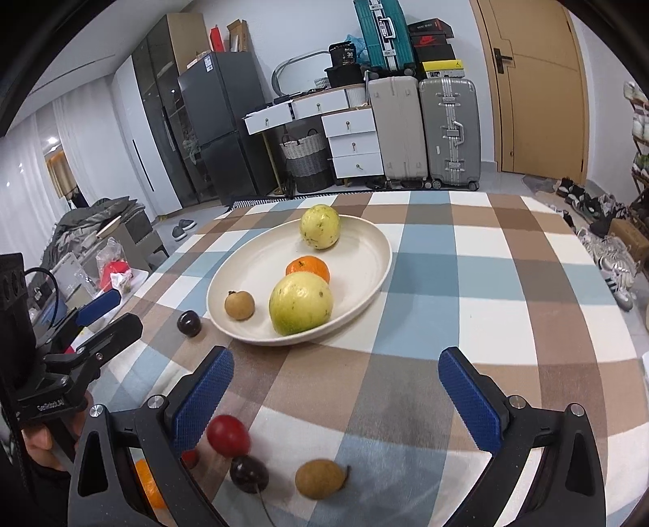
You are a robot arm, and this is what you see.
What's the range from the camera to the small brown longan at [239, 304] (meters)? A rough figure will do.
0.24 meters.
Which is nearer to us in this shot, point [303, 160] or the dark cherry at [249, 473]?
The dark cherry at [249, 473].
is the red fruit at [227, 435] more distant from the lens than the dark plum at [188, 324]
Nope.
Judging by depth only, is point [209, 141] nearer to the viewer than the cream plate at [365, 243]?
Nope.
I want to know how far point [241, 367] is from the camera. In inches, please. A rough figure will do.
8 inches.
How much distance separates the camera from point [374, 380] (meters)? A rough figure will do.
0.18 meters.
